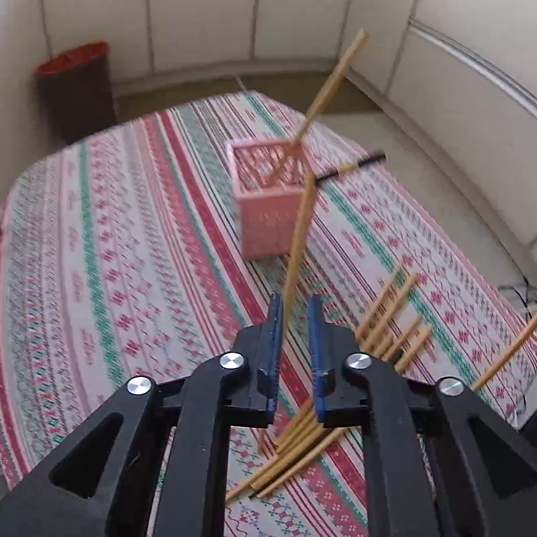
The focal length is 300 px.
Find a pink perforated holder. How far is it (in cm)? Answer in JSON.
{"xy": [266, 210], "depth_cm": 25.0}
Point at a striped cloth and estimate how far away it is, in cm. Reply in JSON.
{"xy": [118, 273], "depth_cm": 27.7}
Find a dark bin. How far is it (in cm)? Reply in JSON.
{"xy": [75, 86], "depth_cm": 60.8}
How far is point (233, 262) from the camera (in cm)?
30.8
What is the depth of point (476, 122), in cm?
69.1
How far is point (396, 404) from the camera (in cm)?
6.3
